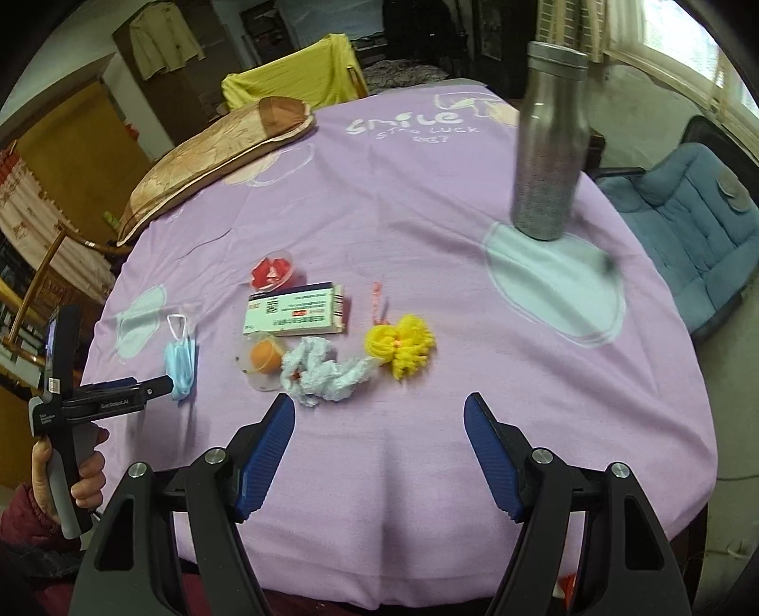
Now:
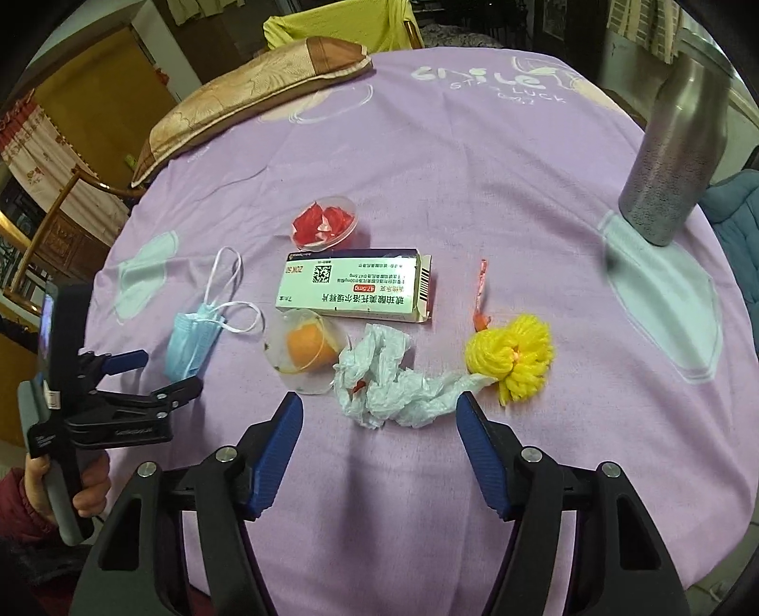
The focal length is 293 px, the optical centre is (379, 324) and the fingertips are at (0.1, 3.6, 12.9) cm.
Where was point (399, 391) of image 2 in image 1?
[318, 373]
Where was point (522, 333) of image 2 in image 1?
[400, 326]
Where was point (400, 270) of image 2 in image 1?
[321, 298]
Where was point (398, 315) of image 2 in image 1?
[322, 328]
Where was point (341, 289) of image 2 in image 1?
[284, 315]
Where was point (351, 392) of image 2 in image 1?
[291, 380]
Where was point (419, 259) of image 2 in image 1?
[333, 288]
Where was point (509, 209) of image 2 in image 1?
[408, 240]
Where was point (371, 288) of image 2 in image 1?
[303, 312]
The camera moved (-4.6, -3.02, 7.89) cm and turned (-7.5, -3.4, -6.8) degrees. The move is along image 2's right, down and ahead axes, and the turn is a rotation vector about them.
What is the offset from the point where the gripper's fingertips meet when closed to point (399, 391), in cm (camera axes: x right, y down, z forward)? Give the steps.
In image 1: (318, 373)
Lens distortion: small
Corrected for the turn = (318, 373) rotated by (7.5, 3.4, 6.8) degrees = (334, 328)
Parallax in x = 334 - 399 = -65 px
Pixels from centre = 334 - 379 = -45 px
Depth = (focal length * move right - pixels from centre * move ahead) / parallax = (293 * (-4.6) - (-45) * 7.89) / (-65) = (-1347.8 - (-355.05)) / (-65) = -992.75 / (-65) = 15.3 cm
Right of the camera = (x - centre x) * depth / focal length = (399 - 379) * 15.3 / 293 = 1.0 cm
Down from the camera = (y - centre y) * depth / focal length = (391 - 324) * 15.3 / 293 = 3.5 cm
Offset = (right, down, depth) - fingertips = (1.0, 3.5, 15.3) - (0.1, 3.6, 12.9) = (0.9, -0.1, 2.4) cm
If I closed now, would that point be between the fingertips? no
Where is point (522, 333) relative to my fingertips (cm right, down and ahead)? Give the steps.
In image 1: (400, 326)
Lens distortion: too large to triangulate
Estimated depth ≈ 14.8 cm
Right of the camera ≈ 7.8 cm
Down from the camera ≈ 0.5 cm
Offset = (right, down, depth) - fingertips = (7.8, 0.5, 14.8) - (0.1, 3.6, 12.9) = (7.7, -3.1, 1.9) cm
If I closed now, would that point be between the fingertips? no
